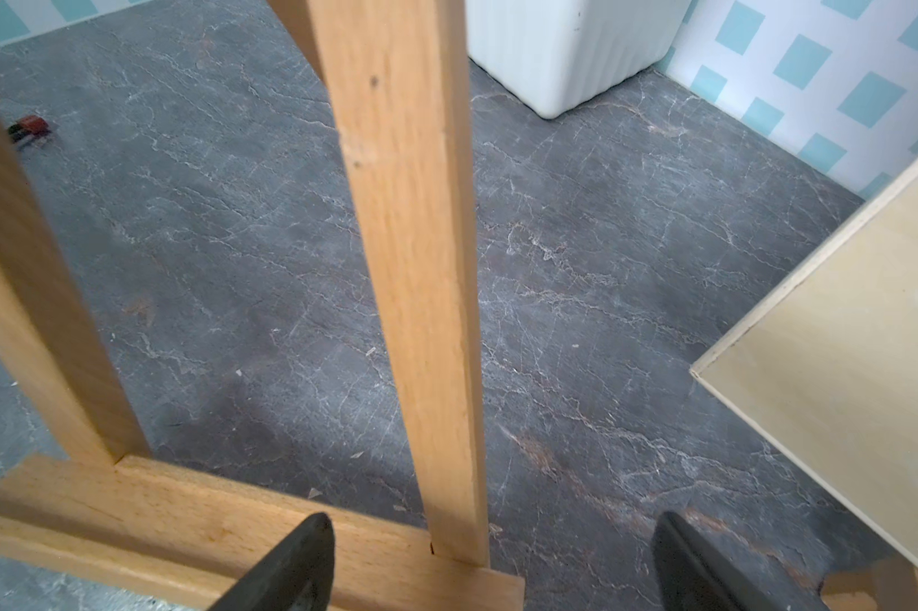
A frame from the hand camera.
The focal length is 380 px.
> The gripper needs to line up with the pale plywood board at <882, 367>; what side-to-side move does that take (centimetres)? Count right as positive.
14.1
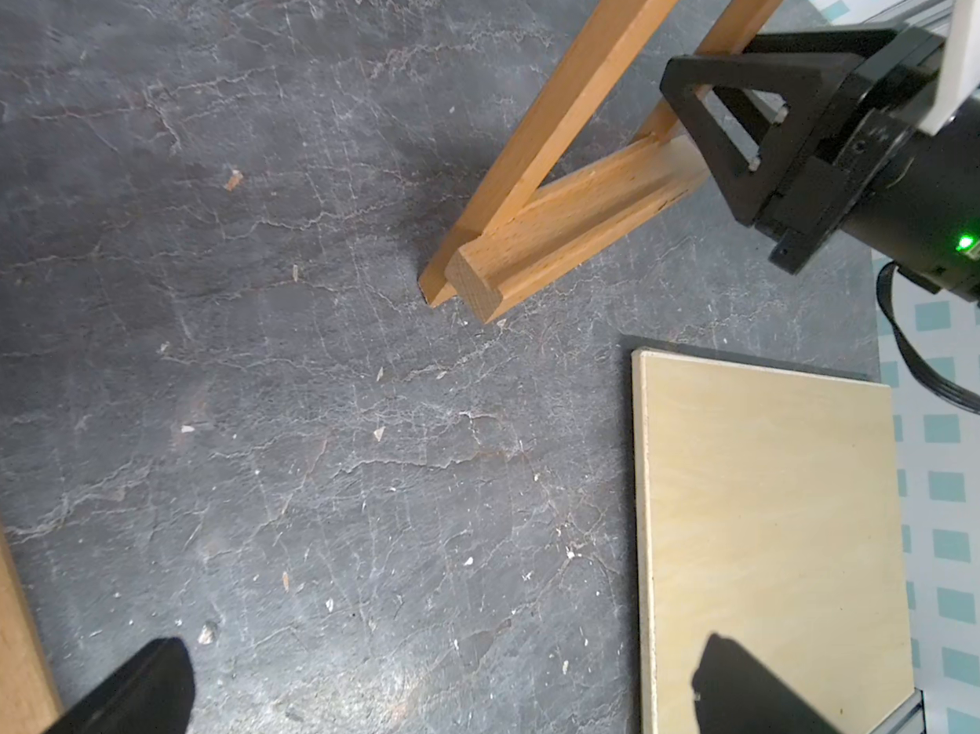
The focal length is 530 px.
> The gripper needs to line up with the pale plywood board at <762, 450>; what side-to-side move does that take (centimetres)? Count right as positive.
24.5
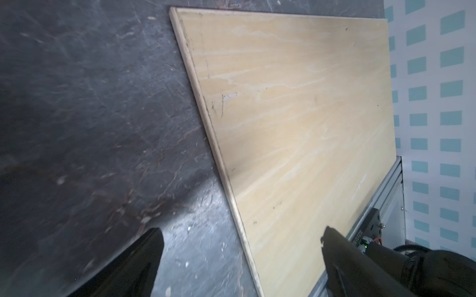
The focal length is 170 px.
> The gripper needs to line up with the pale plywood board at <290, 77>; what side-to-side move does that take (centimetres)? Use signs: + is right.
5.0
